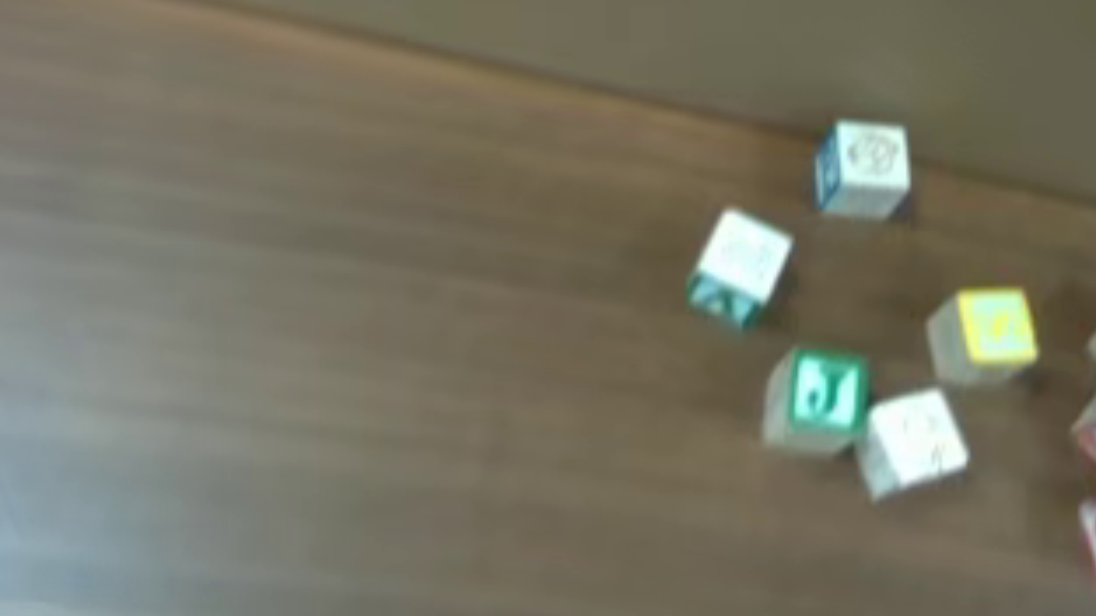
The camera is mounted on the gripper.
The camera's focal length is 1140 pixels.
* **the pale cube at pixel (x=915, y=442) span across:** 3.7 cm.
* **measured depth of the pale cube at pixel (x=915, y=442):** 42.7 cm.
